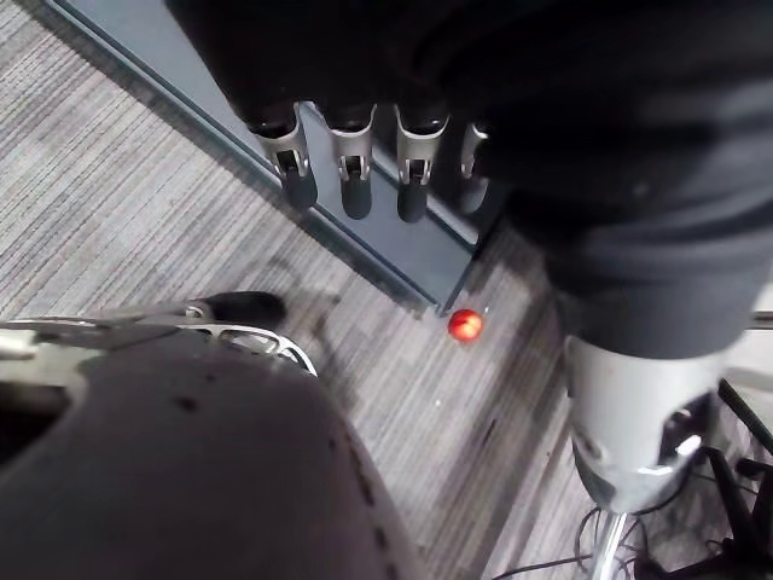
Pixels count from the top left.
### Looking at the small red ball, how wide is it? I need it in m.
0.05

